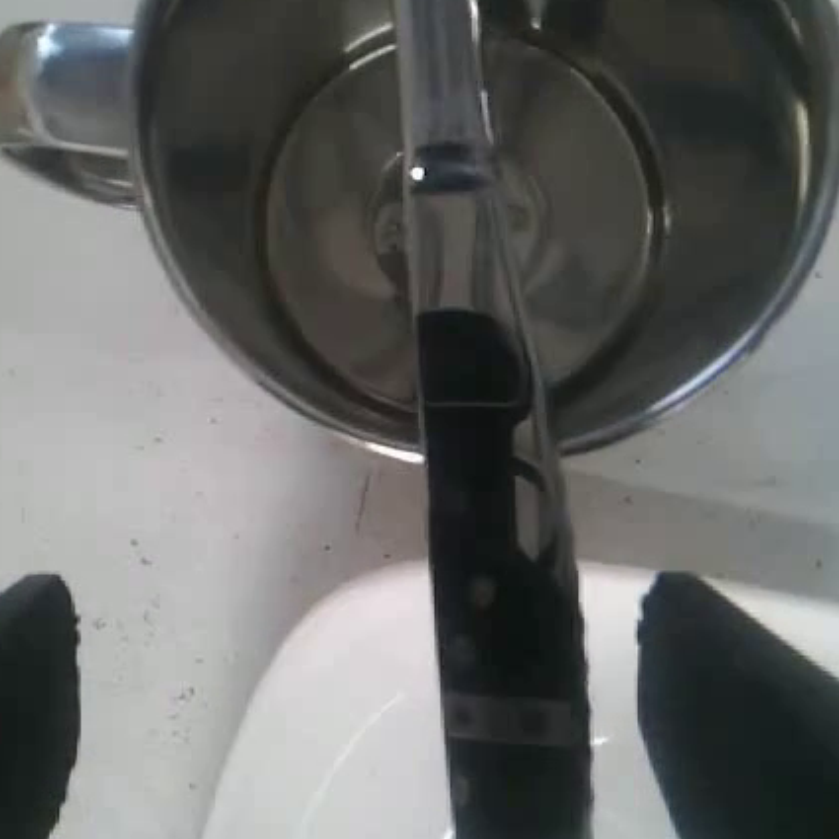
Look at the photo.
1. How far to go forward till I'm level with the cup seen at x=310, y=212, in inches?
about 3.5 inches
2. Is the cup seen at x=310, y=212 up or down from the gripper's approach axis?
up
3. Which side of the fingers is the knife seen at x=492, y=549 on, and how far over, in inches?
0.5 inches right
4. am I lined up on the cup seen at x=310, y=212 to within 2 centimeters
no
